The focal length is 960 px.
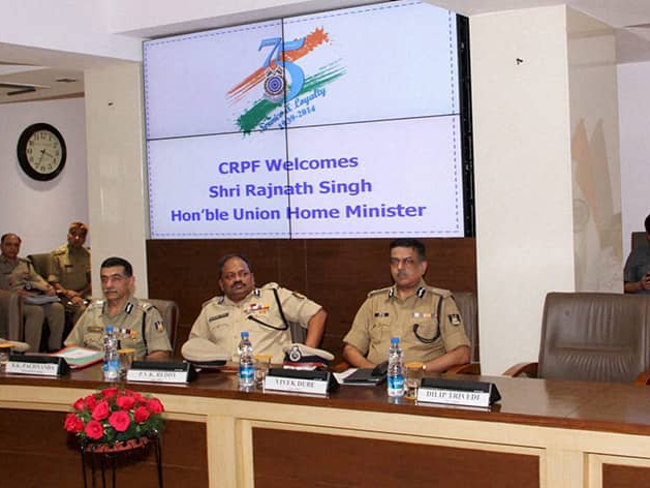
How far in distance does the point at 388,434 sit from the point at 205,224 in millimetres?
3550

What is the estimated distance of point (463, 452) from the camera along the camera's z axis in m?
3.11

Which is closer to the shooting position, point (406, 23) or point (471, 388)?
point (471, 388)

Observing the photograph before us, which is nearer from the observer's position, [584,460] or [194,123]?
[584,460]

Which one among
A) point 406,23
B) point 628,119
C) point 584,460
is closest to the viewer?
point 584,460

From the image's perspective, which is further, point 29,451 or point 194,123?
point 194,123

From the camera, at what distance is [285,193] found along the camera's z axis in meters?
6.21

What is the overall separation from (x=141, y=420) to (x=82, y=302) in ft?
19.0

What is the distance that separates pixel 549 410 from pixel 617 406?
0.74 ft

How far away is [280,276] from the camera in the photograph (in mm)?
6220

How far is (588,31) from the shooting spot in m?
5.36

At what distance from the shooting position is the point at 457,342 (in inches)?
178

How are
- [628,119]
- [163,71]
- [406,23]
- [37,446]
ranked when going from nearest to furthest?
[37,446] → [406,23] → [163,71] → [628,119]

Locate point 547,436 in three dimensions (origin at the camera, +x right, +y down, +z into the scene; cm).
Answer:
(69, 60, 294)

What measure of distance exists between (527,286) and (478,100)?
1.07m

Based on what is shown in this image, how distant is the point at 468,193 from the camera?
18.0 feet

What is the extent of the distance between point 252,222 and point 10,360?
237cm

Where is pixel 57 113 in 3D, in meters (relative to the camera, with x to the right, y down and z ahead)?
(-2.90, -1.42, 10.73)

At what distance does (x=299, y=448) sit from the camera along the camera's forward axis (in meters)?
3.47

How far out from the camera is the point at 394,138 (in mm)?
5755

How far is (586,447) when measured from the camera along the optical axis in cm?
286

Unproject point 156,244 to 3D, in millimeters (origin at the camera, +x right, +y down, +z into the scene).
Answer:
(-1157, 4, 6748)

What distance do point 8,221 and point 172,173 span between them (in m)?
4.32
